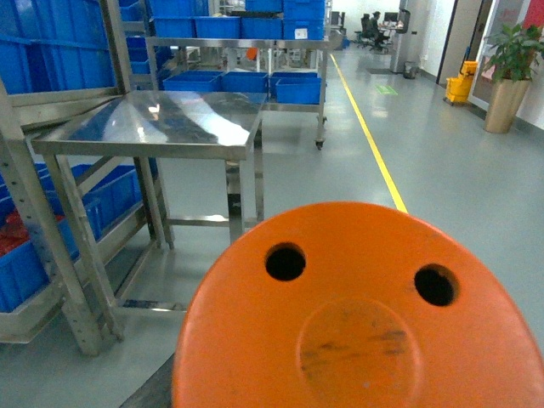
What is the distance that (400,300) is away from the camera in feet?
0.237

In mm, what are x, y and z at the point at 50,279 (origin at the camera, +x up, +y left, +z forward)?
(-200, 668, 1004)

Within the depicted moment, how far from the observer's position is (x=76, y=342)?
1277 mm

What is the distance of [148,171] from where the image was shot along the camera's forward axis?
4.907ft

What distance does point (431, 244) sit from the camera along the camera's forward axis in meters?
0.079

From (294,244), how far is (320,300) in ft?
0.050

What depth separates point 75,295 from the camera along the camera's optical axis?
1.058m

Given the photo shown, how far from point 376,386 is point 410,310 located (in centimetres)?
1.7

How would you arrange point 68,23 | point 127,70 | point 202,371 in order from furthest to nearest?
point 127,70
point 68,23
point 202,371

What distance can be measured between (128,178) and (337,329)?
1.693m

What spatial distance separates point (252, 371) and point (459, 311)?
0.044 metres

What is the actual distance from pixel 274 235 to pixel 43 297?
116.4 centimetres

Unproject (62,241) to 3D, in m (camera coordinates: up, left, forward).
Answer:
(-0.088, 0.623, 0.988)

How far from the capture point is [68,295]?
3.405ft

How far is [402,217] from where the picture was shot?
0.083 meters

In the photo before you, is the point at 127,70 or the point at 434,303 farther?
the point at 127,70

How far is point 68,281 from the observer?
1.022 meters

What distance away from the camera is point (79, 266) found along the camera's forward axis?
1163mm

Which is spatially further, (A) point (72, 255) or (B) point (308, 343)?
(A) point (72, 255)

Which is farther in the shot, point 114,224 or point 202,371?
point 114,224

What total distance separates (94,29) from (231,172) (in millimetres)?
853

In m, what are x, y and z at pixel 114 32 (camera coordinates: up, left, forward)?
(0.646, 0.589, 1.229)

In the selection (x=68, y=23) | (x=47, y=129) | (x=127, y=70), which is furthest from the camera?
(x=127, y=70)
